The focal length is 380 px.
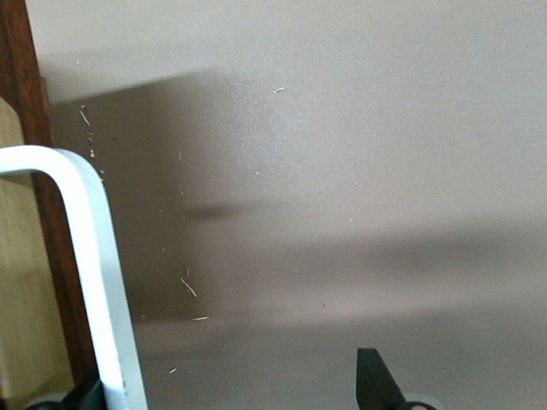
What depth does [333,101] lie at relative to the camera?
0.24 metres

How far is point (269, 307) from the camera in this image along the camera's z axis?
0.26 metres

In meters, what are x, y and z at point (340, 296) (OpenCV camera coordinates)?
(0.045, 0.061, 0.255)

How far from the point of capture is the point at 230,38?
249mm

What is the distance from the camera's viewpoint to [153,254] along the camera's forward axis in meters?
0.27

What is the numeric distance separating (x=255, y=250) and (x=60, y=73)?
0.19 metres

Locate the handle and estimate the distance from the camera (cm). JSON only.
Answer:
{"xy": [101, 289], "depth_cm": 11.6}

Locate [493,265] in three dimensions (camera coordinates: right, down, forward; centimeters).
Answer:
(14.0, 3.9, 23.9)

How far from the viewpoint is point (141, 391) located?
0.13 m

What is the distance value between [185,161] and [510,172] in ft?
0.68

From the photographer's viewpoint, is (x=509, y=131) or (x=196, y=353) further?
(x=196, y=353)

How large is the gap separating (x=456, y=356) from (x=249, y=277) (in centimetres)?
14.7

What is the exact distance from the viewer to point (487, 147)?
0.764ft

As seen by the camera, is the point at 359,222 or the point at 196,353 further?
the point at 196,353

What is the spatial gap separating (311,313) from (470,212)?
4.78 inches

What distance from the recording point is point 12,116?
0.14m

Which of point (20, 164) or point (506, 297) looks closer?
point (20, 164)

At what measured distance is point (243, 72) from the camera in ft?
0.82
